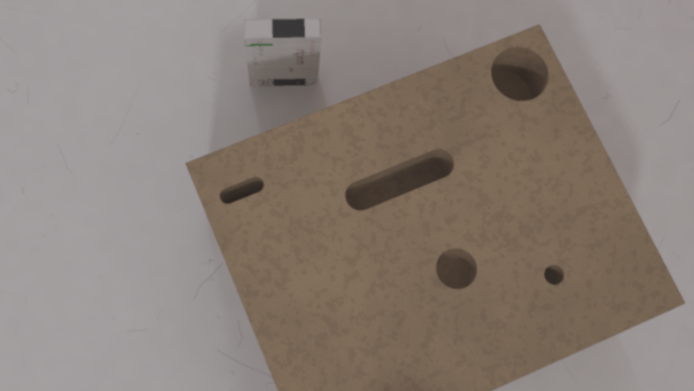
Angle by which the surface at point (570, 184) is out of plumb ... 90°
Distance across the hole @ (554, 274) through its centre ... 0.8 cm
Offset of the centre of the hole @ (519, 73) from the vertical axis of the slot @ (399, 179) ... 6.8 cm
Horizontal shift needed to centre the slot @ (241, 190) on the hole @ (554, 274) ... 12.6 cm
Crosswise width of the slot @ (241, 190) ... 0.6 cm
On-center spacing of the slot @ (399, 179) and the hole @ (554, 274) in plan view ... 7.0 cm
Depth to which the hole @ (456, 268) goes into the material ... 1.2 cm
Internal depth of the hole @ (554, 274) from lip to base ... 1.2 cm
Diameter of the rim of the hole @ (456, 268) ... 1.6 cm
